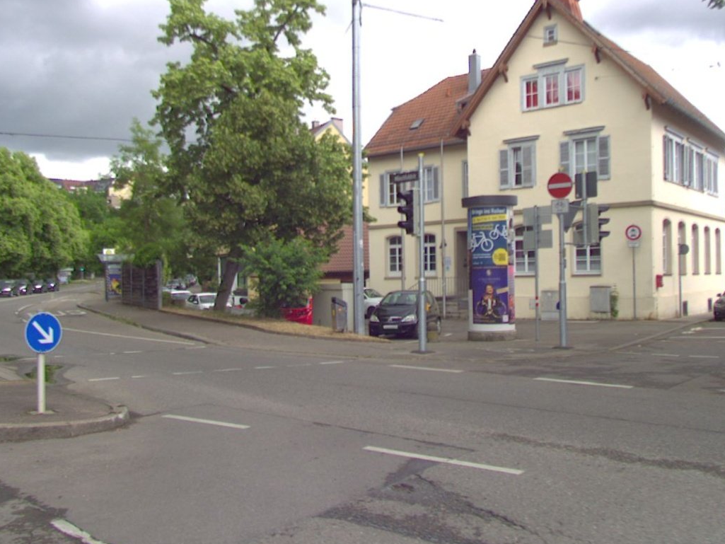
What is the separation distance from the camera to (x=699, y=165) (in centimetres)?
3287

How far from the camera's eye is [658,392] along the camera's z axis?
969cm

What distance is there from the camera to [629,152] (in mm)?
27419

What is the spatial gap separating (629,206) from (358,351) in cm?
1644

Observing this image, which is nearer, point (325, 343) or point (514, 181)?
point (325, 343)

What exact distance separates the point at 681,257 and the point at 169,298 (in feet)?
79.4

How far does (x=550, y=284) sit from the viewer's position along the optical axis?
29.5m

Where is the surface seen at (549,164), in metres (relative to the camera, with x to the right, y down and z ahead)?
(7.73, -4.34, 29.42)

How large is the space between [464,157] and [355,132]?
1532 centimetres

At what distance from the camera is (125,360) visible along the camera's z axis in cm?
1407

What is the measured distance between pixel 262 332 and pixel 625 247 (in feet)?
51.2

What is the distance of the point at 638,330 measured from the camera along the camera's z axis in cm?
2278

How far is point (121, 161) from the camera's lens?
32.9 meters

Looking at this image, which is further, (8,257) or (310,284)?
(8,257)

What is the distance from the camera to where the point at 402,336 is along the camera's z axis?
22355mm

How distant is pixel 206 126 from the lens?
94.0 feet

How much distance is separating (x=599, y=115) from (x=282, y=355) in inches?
752

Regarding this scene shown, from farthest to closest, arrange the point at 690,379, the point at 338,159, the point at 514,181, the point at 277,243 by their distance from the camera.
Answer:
the point at 514,181
the point at 338,159
the point at 277,243
the point at 690,379

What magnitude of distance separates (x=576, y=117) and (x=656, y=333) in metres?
10.8

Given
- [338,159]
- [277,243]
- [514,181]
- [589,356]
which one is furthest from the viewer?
[514,181]

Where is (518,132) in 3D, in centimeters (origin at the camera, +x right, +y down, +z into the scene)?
(663, -580, 3025)

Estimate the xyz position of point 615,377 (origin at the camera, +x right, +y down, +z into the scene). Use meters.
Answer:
(4.16, 1.69, 11.73)

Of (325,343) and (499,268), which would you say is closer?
(325,343)
